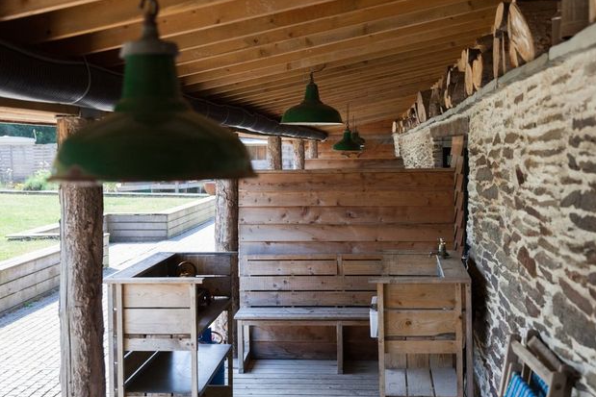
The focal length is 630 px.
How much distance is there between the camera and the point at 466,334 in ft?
17.3

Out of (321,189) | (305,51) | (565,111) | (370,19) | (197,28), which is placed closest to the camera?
(565,111)

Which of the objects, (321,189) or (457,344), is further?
(321,189)

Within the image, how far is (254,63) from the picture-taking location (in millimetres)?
5899

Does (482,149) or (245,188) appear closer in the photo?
(482,149)

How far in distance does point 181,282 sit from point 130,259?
34.5ft

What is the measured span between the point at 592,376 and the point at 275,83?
510cm

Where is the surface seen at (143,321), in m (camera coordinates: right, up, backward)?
(-1.27, -1.02, -5.21)

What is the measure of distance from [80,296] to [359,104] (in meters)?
8.62

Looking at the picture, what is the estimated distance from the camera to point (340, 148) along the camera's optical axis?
10826 mm

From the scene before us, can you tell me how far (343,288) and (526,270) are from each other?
392 cm

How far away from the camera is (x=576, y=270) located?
3.23m

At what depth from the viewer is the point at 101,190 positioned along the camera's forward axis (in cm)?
507

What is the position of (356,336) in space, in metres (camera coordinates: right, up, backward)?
(0.76, -1.80, -8.25)

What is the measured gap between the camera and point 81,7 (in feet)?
11.9

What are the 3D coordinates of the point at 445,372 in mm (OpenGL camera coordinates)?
(1330, -1574, -5744)

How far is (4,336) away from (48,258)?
9.47ft

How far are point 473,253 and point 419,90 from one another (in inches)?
212

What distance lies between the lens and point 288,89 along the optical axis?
319 inches

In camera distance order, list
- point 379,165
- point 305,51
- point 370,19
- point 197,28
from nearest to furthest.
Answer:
point 197,28
point 370,19
point 305,51
point 379,165

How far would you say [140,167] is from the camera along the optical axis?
4.53 feet

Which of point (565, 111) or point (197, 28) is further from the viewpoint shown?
point (197, 28)

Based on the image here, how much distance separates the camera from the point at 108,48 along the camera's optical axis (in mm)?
4109
